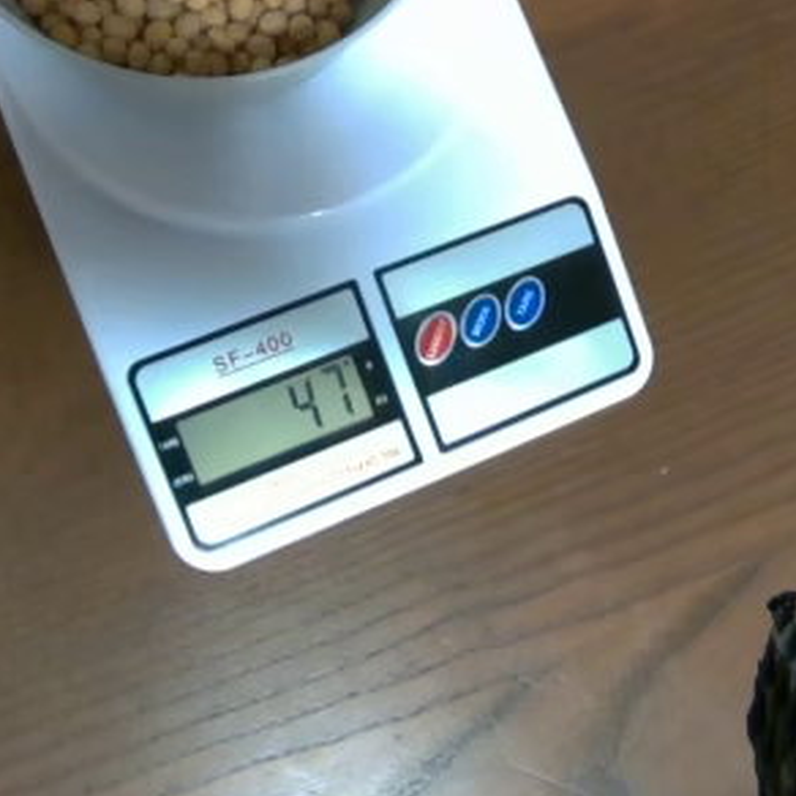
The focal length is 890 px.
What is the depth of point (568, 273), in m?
0.261
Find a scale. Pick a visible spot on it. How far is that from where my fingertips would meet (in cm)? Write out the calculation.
Where the fingertips would meet: pixel (343, 669), depth ≈ 9.5 cm
Scale: pixel (328, 227), depth ≈ 24.8 cm
Ahead = object depth - fingertip depth = 24.8 - 9.5 = 15.3 cm
Right of the fingertips ≈ -0.6 cm
Down from the fingertips ≈ -6.9 cm
Straight-line distance = sqrt(ahead^2 + right^2 + down^2) = sqrt(15.3^2 + (-0.6)^2 + (-6.9)^2) = 16.8 cm
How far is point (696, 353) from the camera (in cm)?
28.6
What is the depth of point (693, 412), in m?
0.283
